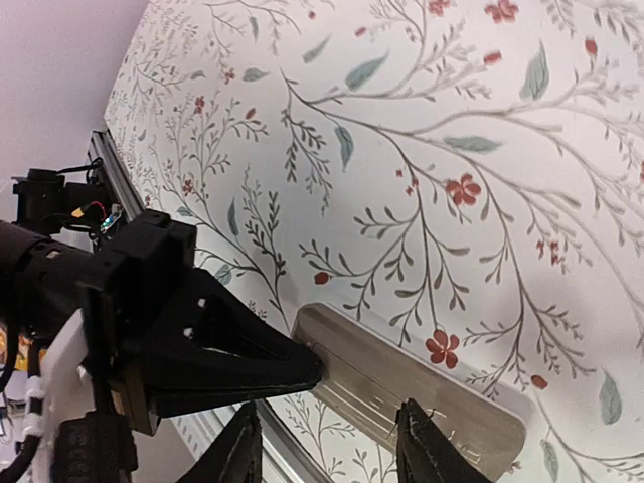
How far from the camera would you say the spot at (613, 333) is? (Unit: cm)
roughly 10.1 cm

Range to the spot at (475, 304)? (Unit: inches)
roughly 5.5 in

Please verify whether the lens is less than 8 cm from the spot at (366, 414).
no

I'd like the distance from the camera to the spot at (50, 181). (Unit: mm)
roughly 344 mm

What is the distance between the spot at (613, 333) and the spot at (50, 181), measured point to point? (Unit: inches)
roughly 21.3 in

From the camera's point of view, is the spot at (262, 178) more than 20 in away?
no

